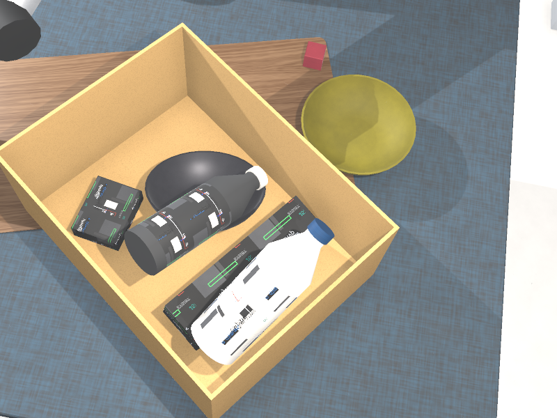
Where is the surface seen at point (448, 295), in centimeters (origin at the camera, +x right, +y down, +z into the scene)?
(23.9, 12.1, 102.9)

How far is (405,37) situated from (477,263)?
1.324ft

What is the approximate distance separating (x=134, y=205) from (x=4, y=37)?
274 mm

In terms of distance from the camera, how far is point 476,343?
100.3 cm

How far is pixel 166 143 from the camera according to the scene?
109.2 cm

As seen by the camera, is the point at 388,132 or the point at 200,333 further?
the point at 388,132

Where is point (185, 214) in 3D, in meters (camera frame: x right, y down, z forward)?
(-0.111, 0.006, 0.873)

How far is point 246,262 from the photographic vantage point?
36.93 inches

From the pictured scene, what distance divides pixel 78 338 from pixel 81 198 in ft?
0.662

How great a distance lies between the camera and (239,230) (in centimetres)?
104.2

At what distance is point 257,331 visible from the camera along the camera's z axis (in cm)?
84.2

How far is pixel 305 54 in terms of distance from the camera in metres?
1.144

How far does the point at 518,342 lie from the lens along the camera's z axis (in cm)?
184.4

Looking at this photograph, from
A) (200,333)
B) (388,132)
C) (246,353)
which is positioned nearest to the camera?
(200,333)

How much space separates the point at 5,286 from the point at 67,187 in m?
0.164

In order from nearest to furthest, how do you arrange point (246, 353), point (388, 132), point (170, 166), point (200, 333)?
point (200, 333) → point (246, 353) → point (170, 166) → point (388, 132)

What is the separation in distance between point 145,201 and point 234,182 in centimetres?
19.0

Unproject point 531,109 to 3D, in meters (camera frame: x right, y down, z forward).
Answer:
(0.741, -0.290, 2.139)

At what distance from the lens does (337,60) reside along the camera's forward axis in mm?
1182

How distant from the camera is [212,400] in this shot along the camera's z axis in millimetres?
786

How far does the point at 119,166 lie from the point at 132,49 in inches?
8.37

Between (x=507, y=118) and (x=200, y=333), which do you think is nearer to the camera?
(x=200, y=333)
